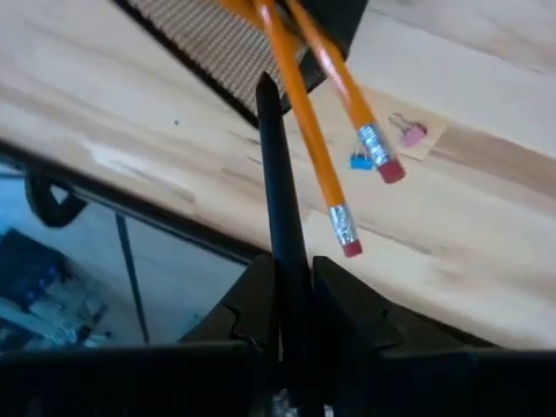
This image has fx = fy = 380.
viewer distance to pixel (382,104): 24.9 centimeters
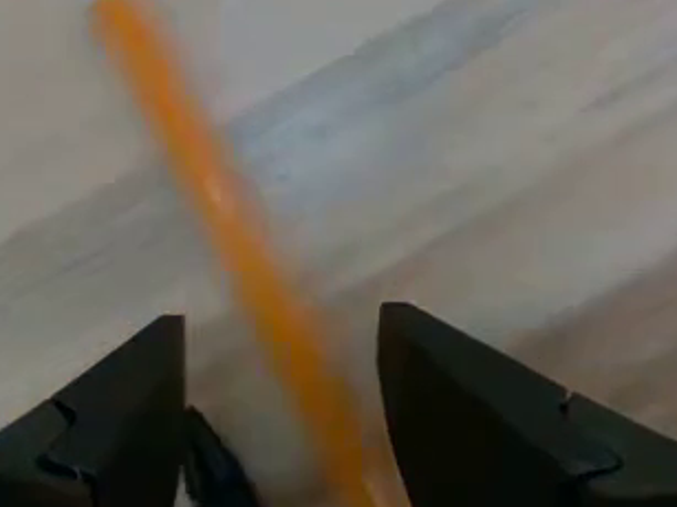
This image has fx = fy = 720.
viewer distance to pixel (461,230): 11.8 centimeters
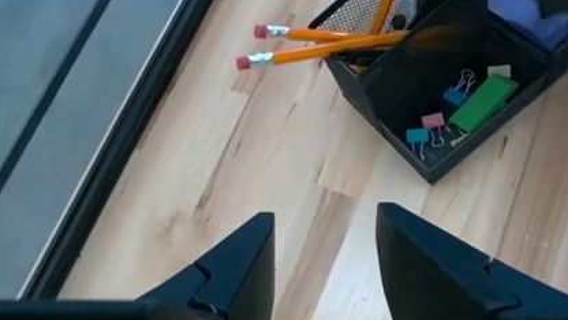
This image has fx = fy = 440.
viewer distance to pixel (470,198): 30.5 centimeters
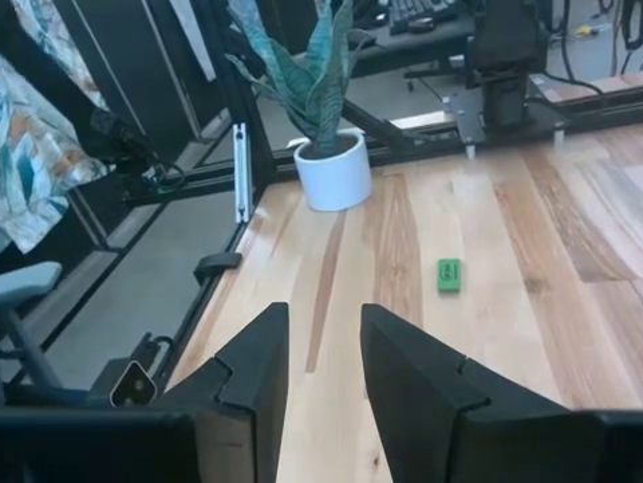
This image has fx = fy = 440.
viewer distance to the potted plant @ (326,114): 53.4 centimeters
